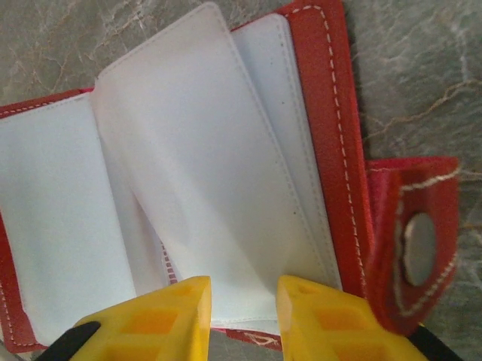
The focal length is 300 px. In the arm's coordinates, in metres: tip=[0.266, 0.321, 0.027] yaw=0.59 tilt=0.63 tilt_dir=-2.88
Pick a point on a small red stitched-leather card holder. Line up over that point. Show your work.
Small red stitched-leather card holder: pixel (373, 204)
Where the gripper would land: (246, 287)
Offset right in the image ≈ 0.033 m
Offset up in the image ≈ 0.033 m
Image right, in the arm's axes = (cos(yaw), sin(yaw)) = (cos(0.59), sin(0.59)) = (0.831, 0.556)
Image up, in the arm's axes = (-sin(yaw), cos(yaw)) = (-0.556, 0.831)
Move = offset right * image right + offset up * image up = 0.033 * (0.831, 0.556) + 0.033 * (-0.556, 0.831) = (0.009, 0.046) m
New position = tip + move = (0.266, 0.321) + (0.009, 0.046) = (0.275, 0.367) m
Distance to move = sqrt(0.009^2 + 0.046^2) = 0.047 m
Lined up to begin with (within 0.02 m)? 0.047 >= 0.02, so no
